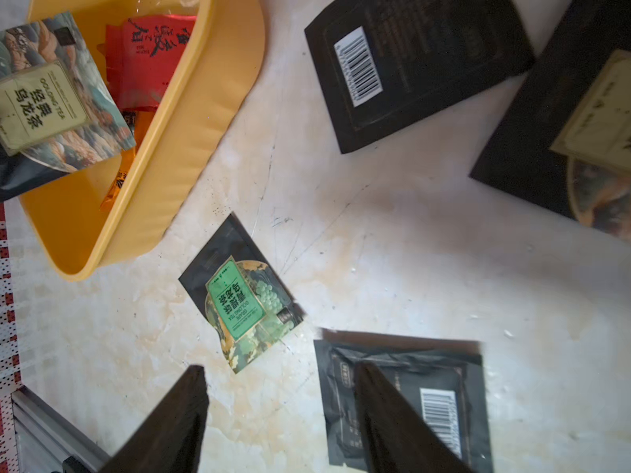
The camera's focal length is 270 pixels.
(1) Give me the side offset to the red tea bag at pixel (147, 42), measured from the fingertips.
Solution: Estimate: 0.093m left.
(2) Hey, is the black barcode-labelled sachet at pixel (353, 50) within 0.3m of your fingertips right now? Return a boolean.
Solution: True
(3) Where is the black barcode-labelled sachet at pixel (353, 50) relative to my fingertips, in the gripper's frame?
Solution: Shift 0.042m right, 0.108m up and 0.117m forward.
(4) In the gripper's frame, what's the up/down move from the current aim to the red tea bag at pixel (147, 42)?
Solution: Go 0.117m up.
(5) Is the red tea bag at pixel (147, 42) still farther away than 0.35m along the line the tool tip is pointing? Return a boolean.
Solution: False
